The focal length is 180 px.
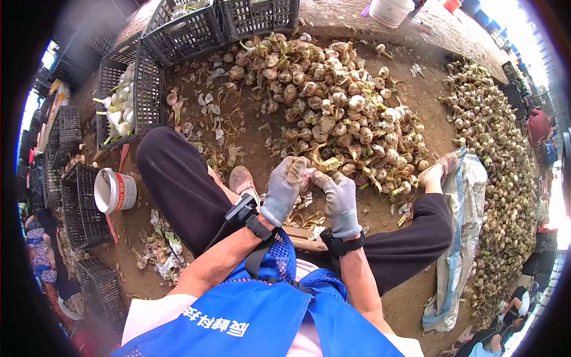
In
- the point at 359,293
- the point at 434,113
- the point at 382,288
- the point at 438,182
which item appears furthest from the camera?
the point at 434,113

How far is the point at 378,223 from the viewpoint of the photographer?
26.44 inches

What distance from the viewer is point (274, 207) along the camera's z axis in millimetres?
320

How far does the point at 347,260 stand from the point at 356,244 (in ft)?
0.115

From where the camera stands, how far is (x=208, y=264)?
272 mm

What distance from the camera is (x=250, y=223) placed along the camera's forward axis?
31.3cm

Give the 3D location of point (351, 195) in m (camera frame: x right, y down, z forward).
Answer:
(0.097, 0.036, 0.327)

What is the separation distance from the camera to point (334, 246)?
1.089ft

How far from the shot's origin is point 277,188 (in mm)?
325

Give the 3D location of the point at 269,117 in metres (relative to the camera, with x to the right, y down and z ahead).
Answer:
(-0.110, -0.225, 0.682)

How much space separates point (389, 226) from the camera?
0.670 metres

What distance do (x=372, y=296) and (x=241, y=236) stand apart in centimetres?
27.7

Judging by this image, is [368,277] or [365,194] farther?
[365,194]

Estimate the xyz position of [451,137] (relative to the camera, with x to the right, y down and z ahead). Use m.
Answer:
(0.849, -0.214, 0.742)

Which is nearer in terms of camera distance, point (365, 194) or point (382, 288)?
point (382, 288)

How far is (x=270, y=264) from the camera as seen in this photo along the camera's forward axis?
0.300 metres

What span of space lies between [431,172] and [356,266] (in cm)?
56.8

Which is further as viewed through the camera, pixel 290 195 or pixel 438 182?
pixel 438 182

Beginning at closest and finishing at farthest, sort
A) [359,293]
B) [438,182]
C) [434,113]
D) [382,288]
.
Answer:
1. [359,293]
2. [382,288]
3. [438,182]
4. [434,113]

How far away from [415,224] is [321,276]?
0.927 feet

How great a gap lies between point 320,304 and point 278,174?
0.233m

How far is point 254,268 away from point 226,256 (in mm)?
61

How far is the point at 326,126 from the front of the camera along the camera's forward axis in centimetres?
57.4
